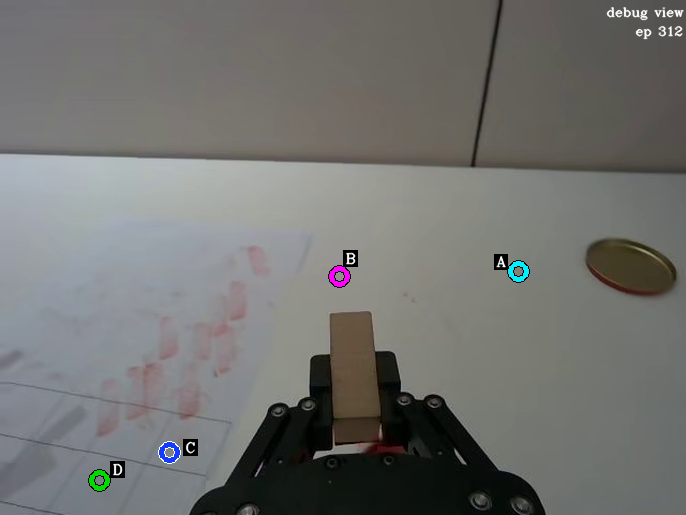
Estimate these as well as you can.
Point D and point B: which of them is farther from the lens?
point B
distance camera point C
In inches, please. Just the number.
10.1
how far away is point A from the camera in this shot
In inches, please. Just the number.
13.5
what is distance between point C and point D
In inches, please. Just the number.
1.6
